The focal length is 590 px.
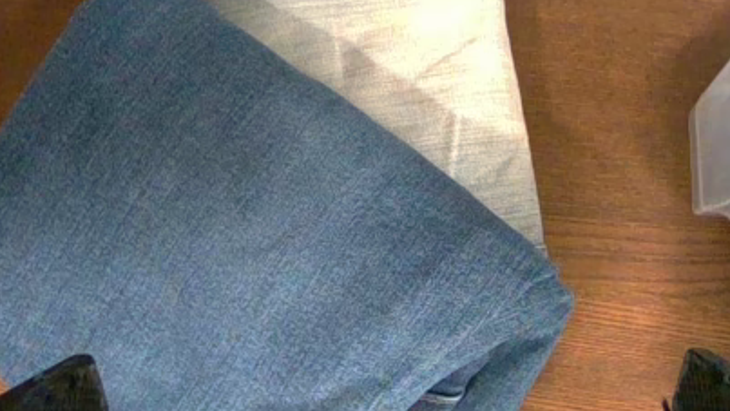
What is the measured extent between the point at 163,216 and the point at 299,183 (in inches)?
2.18

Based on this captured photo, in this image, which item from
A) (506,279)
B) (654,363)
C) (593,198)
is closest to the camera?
(506,279)

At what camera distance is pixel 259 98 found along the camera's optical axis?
0.23m

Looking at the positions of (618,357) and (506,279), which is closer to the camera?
(506,279)

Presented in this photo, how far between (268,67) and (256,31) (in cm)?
5.2

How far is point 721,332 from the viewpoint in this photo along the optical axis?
276 mm

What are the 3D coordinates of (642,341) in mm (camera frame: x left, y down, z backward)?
(-133, 65, -278)

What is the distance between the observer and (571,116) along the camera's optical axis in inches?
12.11

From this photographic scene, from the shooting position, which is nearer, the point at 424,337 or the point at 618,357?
the point at 424,337

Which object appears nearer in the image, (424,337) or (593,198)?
(424,337)

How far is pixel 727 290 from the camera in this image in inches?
11.02

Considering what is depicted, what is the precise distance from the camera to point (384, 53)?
278 millimetres

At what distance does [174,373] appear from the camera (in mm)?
237

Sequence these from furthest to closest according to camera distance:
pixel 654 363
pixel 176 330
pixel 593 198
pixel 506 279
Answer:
pixel 593 198 > pixel 654 363 > pixel 176 330 > pixel 506 279

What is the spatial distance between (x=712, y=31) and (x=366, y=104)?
203 mm

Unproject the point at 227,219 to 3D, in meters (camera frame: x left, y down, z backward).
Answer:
(0.052, 0.005, -0.228)

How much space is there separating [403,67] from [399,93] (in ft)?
0.04

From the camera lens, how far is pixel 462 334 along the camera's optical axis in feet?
0.65

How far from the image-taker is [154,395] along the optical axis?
241mm

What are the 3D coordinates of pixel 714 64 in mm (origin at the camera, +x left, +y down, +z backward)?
(-191, -77, -307)

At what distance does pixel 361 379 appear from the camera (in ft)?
0.69

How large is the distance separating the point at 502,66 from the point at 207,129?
0.465 ft

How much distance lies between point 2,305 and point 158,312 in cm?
6.8
